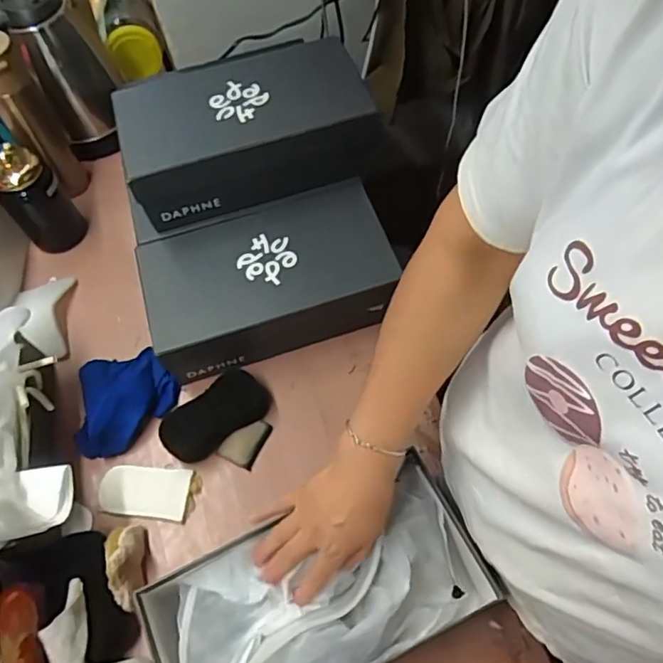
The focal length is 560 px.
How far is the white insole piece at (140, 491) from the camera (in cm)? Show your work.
Opposite edges: (99, 485), (190, 497)
Physical span ≈ 10.4 cm
Span in pixels = sqrt((190 - 99)^2 + (497 - 485)^2) = 92 px
Distance = focal length * physical span / span in pixels = 560 * 10.4 / 92 = 63.3 cm
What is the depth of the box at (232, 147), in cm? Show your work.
Opposite edges: (123, 165), (369, 95)
Physical span ≈ 32.3 cm
Span in pixels = sqrt((369 - 123)^2 + (165 - 95)^2) = 256 px
Distance = focal length * physical span / span in pixels = 560 * 32.3 / 256 = 70.7 cm
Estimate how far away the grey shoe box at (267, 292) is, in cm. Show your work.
Opposite edges: (146, 319), (389, 243)
Physical span ≈ 32.1 cm
Span in pixels = sqrt((389 - 146)^2 + (319 - 243)^2) = 255 px
Distance = focal length * physical span / span in pixels = 560 * 32.1 / 255 = 70.5 cm
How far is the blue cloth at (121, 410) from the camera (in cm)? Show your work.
Opposite edges: (115, 359), (115, 456)
Physical span ≈ 11.7 cm
Span in pixels = 456 - 359 = 97 px
Distance = focal length * physical span / span in pixels = 560 * 11.7 / 97 = 67.5 cm
